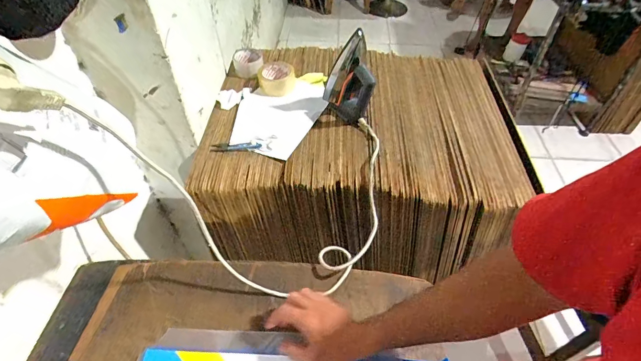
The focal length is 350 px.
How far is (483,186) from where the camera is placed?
0.78 metres

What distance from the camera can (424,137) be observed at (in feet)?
2.88

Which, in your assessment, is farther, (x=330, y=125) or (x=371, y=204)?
(x=330, y=125)

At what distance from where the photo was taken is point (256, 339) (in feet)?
1.90

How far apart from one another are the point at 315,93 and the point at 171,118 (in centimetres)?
39.0

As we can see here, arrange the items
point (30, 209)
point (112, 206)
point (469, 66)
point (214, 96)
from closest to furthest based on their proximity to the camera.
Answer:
point (30, 209) → point (112, 206) → point (214, 96) → point (469, 66)

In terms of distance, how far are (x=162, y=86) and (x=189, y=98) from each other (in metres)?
0.07

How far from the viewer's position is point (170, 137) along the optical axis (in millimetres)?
807

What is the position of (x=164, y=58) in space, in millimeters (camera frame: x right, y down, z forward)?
(-293, -229, 660)

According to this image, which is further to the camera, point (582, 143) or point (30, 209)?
point (582, 143)

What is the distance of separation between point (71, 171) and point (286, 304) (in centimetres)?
33.6

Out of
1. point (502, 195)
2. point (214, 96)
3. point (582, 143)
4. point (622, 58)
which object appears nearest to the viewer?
point (502, 195)

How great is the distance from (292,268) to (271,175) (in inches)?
8.54

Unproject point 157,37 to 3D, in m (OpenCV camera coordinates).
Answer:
(-0.292, -0.257, 0.630)

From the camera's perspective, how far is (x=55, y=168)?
0.36m

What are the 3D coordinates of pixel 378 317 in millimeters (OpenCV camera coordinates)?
(79, 187, 482)

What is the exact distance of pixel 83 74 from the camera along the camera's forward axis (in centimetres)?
68.8

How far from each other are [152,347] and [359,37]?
0.70 metres

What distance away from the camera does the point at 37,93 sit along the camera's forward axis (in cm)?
27.5

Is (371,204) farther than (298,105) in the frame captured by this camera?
No

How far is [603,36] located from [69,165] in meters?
2.00

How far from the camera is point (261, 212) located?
0.84 m

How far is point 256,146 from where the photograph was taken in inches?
32.42
